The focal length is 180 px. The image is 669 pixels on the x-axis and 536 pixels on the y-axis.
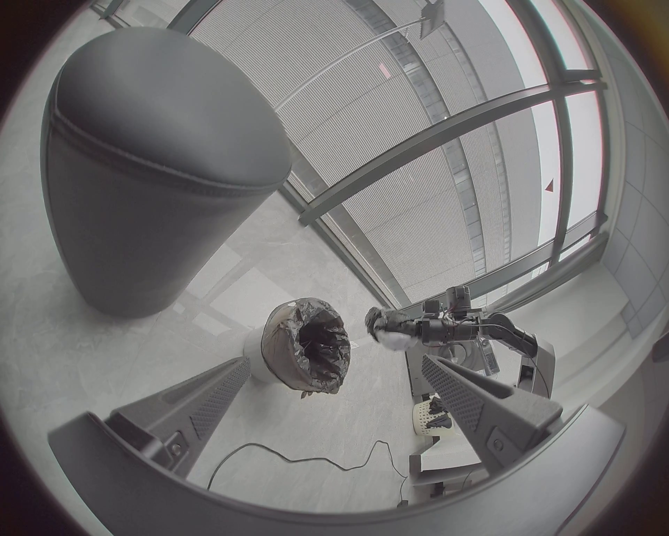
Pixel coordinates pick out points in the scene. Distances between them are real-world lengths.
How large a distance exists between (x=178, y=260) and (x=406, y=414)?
1.710 m

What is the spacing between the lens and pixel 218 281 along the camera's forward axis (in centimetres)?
48.9

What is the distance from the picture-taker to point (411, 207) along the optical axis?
106.5 cm

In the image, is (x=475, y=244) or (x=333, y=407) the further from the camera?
(x=475, y=244)

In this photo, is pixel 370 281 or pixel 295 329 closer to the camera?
pixel 295 329

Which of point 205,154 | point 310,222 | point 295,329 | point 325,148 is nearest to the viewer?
point 205,154

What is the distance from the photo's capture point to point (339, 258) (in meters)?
1.282

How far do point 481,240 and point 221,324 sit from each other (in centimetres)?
170.7

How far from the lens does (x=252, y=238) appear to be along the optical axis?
67.3 centimetres

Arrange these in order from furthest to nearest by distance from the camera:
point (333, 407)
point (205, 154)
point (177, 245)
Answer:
1. point (333, 407)
2. point (177, 245)
3. point (205, 154)

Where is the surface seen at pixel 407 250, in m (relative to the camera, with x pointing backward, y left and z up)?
(-1.296, -0.546, 0.141)

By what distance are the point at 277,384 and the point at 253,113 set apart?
65.4 centimetres

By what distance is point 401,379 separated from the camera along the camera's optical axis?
1353 mm

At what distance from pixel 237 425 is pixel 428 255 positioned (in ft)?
4.881

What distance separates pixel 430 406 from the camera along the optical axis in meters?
1.143

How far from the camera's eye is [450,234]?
1.180m

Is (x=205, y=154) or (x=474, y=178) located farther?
(x=474, y=178)

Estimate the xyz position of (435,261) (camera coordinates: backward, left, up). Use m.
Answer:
(-1.361, -0.820, 0.060)

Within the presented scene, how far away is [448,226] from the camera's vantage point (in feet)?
3.738

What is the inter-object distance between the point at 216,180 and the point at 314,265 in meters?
0.865

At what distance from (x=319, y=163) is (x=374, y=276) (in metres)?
0.968

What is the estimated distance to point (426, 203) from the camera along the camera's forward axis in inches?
40.89

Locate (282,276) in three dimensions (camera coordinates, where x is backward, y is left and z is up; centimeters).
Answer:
(-73.2, 21.8, -3.2)
